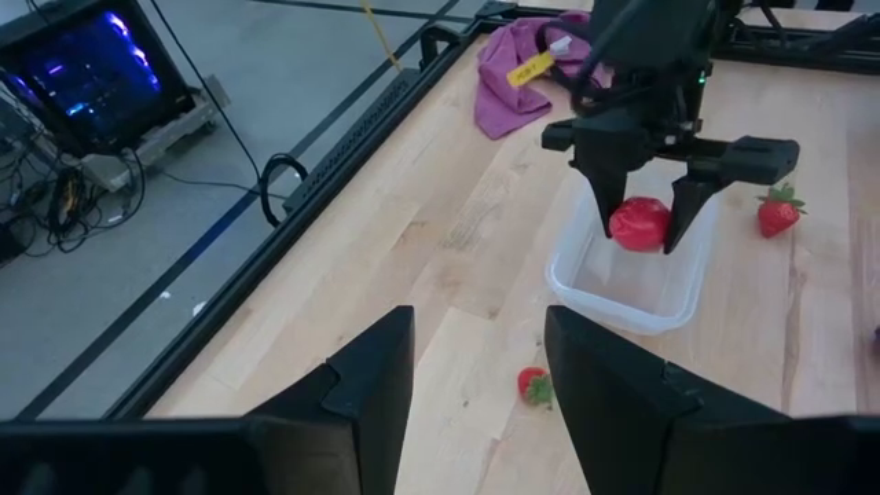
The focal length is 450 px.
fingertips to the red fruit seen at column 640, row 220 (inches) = 11
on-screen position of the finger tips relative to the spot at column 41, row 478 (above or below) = above
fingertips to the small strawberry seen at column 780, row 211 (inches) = 18
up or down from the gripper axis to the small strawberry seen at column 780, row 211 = down
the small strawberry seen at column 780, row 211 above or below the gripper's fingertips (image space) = above
